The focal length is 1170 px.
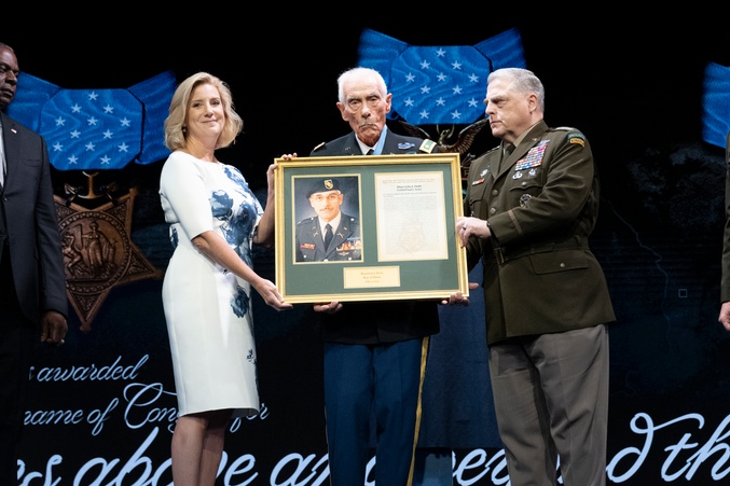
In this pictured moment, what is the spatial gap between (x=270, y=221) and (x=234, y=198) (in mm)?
140

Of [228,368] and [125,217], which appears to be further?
[125,217]

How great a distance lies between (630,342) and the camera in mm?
5469

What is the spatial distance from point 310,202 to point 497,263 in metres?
0.61

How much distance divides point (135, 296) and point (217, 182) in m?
1.97

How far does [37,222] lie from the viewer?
383cm

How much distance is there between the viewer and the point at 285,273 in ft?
11.7

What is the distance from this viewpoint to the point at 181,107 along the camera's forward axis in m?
3.81

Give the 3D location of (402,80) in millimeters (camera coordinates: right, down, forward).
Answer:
(183, -788, 5643)

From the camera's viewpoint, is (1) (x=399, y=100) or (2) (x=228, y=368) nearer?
(2) (x=228, y=368)

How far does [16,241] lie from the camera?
146 inches

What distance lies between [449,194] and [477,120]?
80.8 inches

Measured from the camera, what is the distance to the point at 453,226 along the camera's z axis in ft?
11.8

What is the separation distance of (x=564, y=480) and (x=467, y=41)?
2.83 metres

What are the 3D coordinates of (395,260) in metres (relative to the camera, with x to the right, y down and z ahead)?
(0.09, 0.05, 3.56)

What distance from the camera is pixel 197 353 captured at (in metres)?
3.65

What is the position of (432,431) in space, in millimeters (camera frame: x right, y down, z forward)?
(245, 679, 4233)

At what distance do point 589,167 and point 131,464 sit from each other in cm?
285

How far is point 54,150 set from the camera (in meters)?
5.70

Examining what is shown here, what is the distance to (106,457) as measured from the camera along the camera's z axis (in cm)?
542
